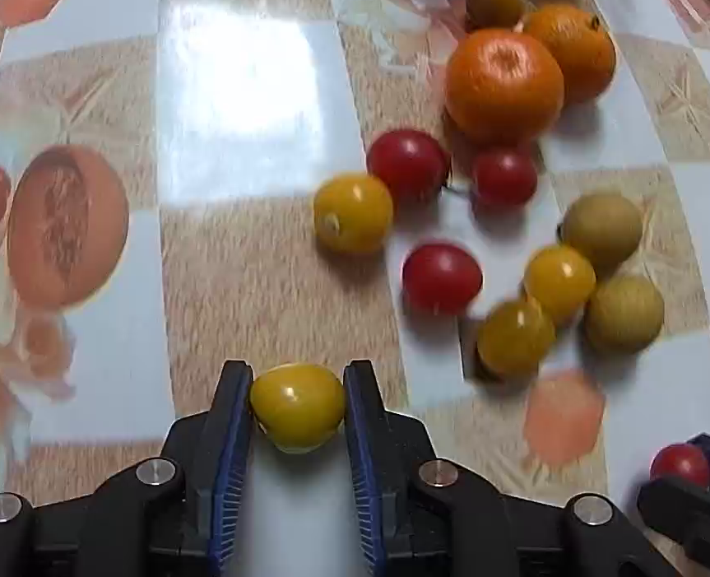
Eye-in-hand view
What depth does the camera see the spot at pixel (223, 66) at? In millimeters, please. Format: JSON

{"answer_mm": 151}

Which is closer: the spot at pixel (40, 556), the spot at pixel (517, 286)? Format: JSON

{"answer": "spot at pixel (40, 556)"}

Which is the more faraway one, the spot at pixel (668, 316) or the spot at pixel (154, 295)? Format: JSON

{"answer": "spot at pixel (668, 316)"}

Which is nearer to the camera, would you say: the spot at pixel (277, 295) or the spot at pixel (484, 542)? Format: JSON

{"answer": "spot at pixel (484, 542)"}

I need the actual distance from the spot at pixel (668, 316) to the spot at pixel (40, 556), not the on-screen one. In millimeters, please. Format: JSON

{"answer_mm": 193}

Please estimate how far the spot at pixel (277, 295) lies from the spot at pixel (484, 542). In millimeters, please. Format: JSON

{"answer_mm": 90}

